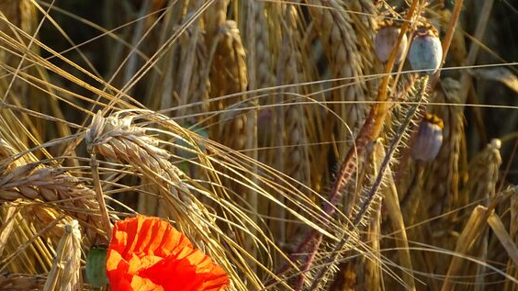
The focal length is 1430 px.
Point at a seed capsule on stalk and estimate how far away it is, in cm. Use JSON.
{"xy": [425, 50], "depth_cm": 65.6}
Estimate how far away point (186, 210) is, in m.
0.555
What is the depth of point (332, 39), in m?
0.770
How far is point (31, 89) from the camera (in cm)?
88.4
